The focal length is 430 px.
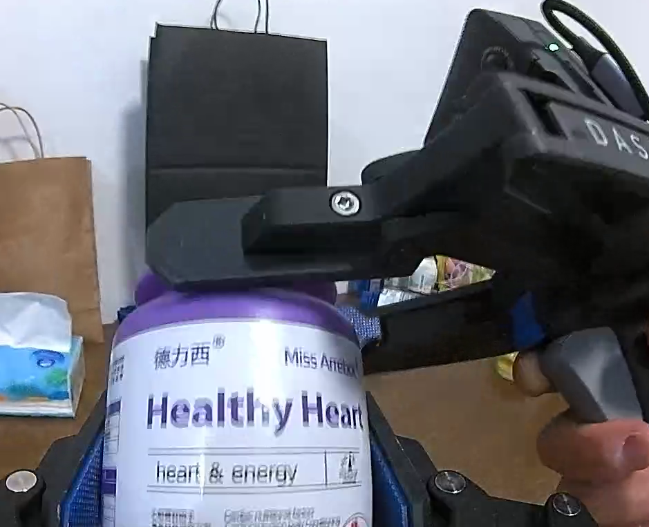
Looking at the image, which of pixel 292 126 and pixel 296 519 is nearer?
pixel 296 519

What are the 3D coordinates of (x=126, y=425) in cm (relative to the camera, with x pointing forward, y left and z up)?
(7.6, 3.9, -3.3)

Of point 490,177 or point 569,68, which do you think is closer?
point 490,177

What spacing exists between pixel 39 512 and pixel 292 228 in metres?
0.074

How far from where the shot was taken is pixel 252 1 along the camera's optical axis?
61.7 centimetres

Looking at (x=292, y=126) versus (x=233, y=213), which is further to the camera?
(x=292, y=126)

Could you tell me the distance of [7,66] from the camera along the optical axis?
0.425m

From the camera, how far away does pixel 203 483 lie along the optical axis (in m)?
0.068

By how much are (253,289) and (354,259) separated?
0.071ft

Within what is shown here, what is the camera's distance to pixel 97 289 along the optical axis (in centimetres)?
52.7

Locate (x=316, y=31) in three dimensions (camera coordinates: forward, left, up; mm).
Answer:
(701, -4, 424)

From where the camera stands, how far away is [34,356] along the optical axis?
1.163 feet

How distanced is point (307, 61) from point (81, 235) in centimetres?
39.6

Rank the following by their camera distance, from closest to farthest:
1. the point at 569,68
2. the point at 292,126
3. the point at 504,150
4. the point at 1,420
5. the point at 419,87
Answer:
the point at 504,150, the point at 569,68, the point at 1,420, the point at 292,126, the point at 419,87

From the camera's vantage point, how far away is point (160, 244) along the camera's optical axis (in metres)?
0.082

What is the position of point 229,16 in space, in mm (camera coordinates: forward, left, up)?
(602, 134, 408)

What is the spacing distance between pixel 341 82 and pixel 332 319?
75.2cm

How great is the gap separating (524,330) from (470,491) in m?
0.073

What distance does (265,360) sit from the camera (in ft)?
0.266

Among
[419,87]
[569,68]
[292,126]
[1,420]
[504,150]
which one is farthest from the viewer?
[419,87]

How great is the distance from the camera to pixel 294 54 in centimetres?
54.5

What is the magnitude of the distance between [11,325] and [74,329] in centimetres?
14.2

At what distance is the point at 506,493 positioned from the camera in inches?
13.24
